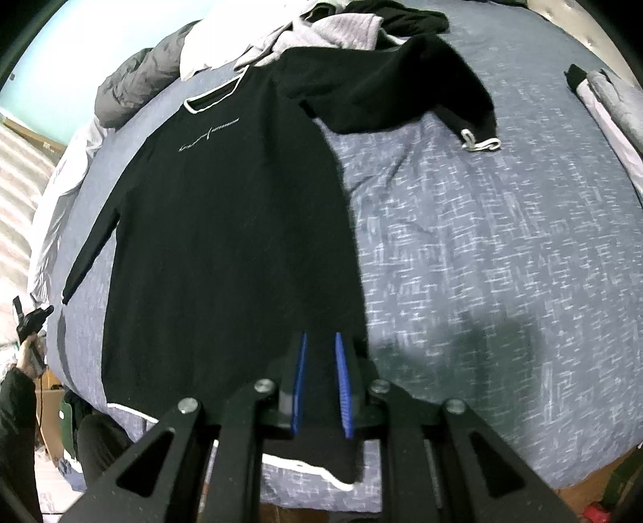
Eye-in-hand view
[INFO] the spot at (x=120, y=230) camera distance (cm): 31.3
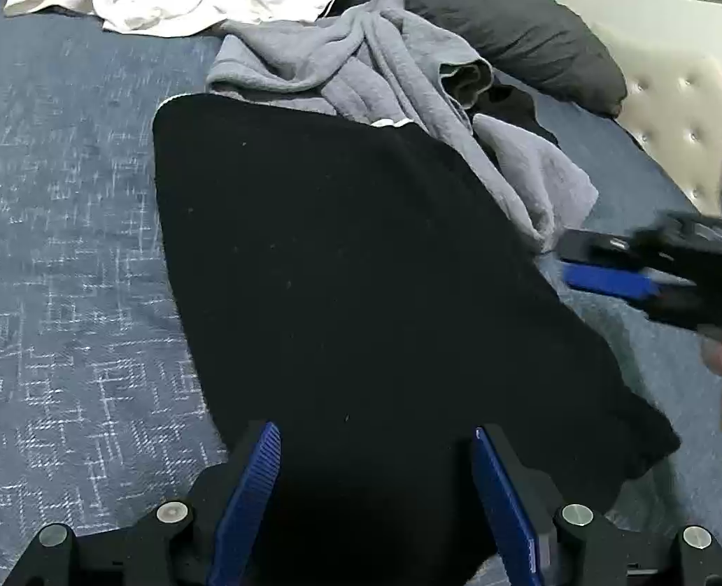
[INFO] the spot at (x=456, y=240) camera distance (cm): 25.2
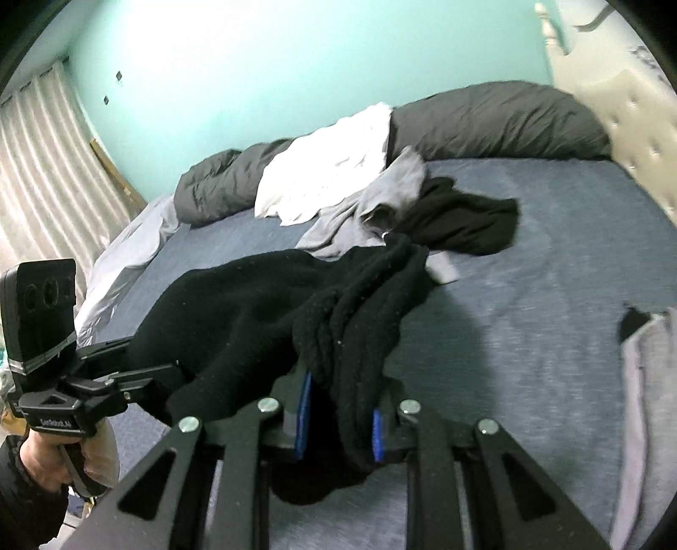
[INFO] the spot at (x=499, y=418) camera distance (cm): 24.7
